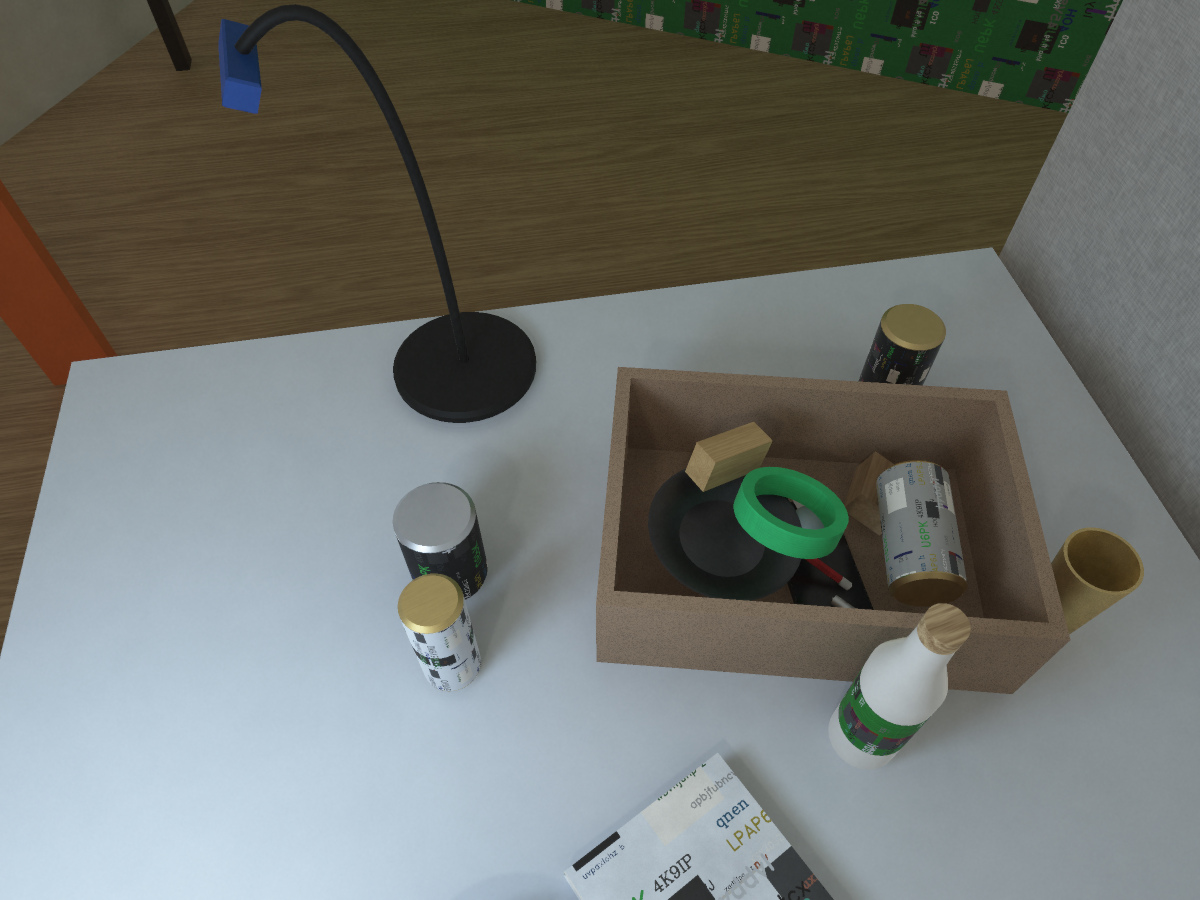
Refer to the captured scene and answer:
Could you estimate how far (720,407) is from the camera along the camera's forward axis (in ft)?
2.878

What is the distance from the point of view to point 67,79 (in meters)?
2.777

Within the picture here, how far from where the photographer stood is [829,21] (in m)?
2.795

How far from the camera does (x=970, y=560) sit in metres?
0.865

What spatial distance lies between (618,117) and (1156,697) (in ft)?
7.746

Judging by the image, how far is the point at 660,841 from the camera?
2.268 ft

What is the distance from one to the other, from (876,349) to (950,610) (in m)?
0.398

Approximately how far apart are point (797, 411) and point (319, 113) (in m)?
2.388

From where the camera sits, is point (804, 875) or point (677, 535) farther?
point (677, 535)

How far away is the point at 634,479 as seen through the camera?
922mm

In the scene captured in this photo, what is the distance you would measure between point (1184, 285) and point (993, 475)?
11.38 inches

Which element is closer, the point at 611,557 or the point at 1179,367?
the point at 611,557

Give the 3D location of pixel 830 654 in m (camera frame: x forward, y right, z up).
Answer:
(0.749, 0.200, -0.177)

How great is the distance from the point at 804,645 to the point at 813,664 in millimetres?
42

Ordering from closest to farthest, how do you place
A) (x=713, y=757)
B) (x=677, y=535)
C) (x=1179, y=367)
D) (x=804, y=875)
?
(x=804, y=875)
(x=713, y=757)
(x=677, y=535)
(x=1179, y=367)

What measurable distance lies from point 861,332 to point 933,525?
0.357m

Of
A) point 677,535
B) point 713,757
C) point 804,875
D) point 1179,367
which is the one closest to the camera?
point 804,875

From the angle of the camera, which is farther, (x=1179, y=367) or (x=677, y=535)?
(x=1179, y=367)

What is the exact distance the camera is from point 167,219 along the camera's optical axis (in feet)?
7.979

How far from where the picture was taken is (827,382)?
84.8 centimetres

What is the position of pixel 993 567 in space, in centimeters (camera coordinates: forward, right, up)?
(81.4, 37.0, -11.1)

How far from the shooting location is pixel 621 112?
273.9cm

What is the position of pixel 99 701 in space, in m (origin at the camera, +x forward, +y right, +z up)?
(0.783, -0.453, -0.228)
